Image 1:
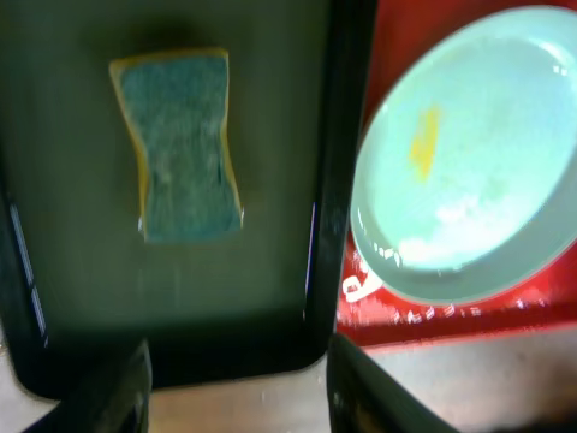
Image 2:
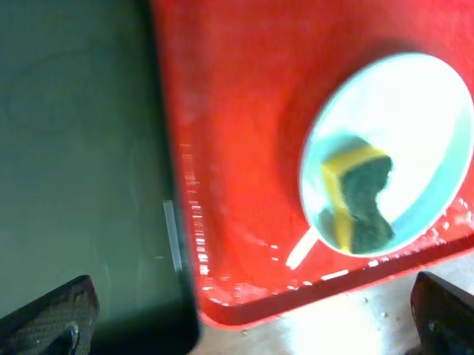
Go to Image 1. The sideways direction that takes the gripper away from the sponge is right.
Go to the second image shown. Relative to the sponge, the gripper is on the left.
